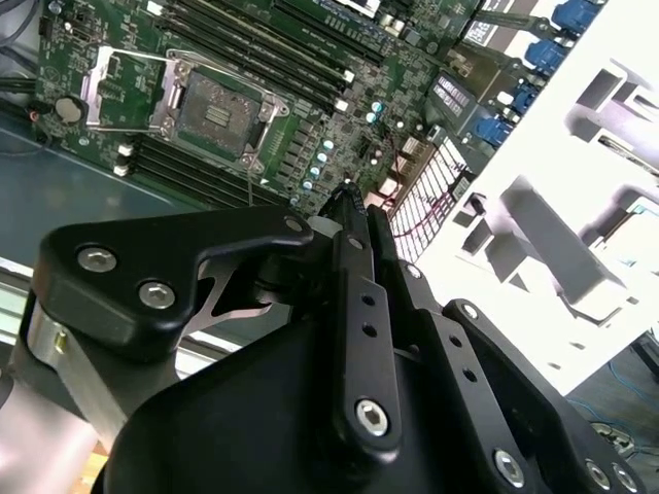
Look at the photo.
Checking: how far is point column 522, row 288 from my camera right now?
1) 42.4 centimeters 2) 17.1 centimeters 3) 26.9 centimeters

1

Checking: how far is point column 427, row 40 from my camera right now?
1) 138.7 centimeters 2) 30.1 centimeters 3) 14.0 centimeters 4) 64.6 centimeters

2

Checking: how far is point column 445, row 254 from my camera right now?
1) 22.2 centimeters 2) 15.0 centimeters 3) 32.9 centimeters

1

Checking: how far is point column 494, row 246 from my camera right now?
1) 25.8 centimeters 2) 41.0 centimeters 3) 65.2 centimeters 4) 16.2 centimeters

2

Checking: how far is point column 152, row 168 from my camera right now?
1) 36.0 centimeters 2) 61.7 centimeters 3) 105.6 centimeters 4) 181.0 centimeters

1

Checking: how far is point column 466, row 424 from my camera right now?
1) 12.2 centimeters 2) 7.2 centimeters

2

